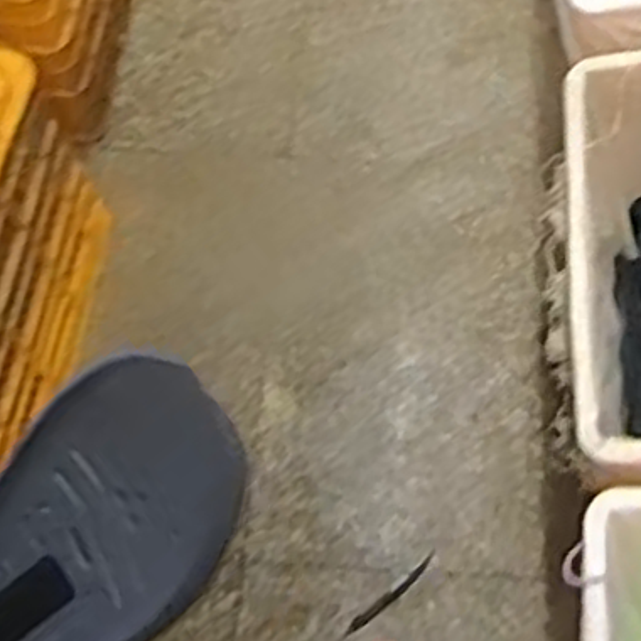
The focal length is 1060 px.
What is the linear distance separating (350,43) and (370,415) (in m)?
0.642

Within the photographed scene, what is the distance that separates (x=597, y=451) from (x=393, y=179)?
74.8 centimetres

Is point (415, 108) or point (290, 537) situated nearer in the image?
point (290, 537)

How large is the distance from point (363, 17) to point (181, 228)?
0.482m

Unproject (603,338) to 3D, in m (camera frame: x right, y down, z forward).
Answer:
(0.300, 0.019, 1.111)

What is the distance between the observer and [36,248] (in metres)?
1.386

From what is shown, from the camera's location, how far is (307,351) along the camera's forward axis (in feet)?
5.100

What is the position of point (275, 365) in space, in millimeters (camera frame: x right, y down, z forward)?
(-63, 62, 1546)

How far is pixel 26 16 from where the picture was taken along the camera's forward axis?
1.384 meters

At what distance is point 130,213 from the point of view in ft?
5.414

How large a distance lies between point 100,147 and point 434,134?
20.75 inches

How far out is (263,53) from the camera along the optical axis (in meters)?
1.731

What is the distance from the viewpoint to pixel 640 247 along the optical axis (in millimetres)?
1376

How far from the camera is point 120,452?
501 millimetres

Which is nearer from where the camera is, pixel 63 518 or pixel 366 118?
pixel 63 518

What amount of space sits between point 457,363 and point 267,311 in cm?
29.1

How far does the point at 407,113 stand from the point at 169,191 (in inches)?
15.64

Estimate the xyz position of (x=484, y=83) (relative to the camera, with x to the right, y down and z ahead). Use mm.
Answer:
(270, -390, 1701)

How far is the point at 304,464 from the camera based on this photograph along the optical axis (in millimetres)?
1485

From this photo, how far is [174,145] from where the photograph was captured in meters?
1.682

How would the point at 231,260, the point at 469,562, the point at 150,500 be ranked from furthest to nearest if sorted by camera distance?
1. the point at 231,260
2. the point at 469,562
3. the point at 150,500

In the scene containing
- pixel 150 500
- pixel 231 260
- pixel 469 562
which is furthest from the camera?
pixel 231 260

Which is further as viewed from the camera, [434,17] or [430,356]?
[434,17]
